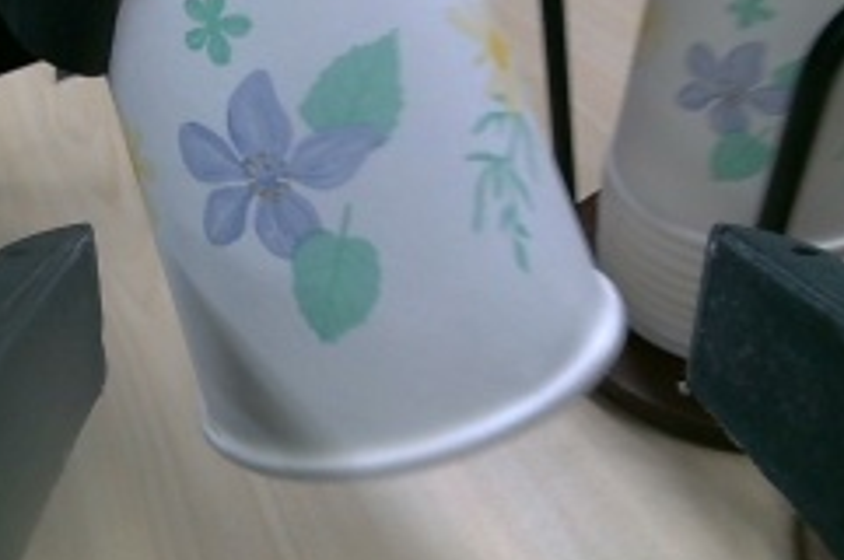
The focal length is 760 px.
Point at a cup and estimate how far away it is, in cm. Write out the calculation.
Position in the image: (397, 306)
Edges: (148, 195), (513, 73)
Span in the image = √((513 - 148)² + (195 - 73)²) = 385 px
Actual span ≈ 5.3 cm
Distance from the camera = focal length × actual span / span in the image = 760 × 5.3 / 385 = 10.5 cm
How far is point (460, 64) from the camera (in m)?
0.099
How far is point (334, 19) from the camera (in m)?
0.094
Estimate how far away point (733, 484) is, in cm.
19.2
